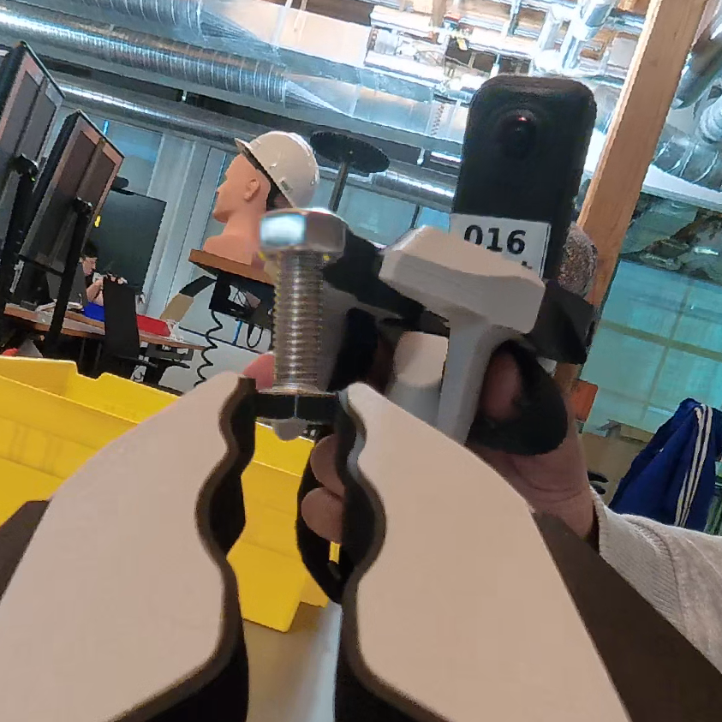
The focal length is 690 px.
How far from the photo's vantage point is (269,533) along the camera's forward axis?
0.41 metres

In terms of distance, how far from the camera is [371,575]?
81 mm

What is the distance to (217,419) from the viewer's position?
0.11 metres

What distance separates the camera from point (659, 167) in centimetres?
414.9

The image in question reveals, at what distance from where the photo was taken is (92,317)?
13.254 ft

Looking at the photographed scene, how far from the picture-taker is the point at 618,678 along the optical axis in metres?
0.07

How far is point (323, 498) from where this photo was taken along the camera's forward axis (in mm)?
243

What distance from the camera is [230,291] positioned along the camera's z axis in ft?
7.05

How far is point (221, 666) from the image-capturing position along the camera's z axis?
6.8cm

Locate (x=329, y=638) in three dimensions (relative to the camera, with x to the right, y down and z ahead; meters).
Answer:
(-0.025, 0.187, 0.439)
